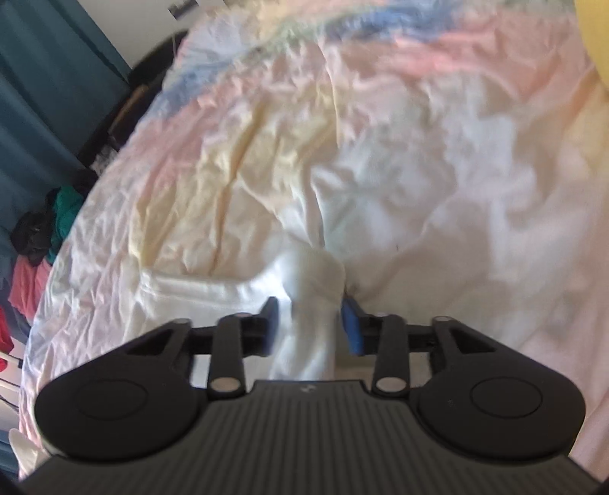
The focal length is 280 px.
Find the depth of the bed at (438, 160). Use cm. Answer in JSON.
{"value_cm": 21.1}
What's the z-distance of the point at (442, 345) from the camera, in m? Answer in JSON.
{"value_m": 0.073}
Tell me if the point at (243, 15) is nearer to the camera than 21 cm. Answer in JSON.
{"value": false}
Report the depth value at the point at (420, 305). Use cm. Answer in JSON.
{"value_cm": 16.6}
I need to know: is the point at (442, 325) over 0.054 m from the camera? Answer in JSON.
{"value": true}
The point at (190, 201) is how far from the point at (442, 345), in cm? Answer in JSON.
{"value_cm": 33.4}
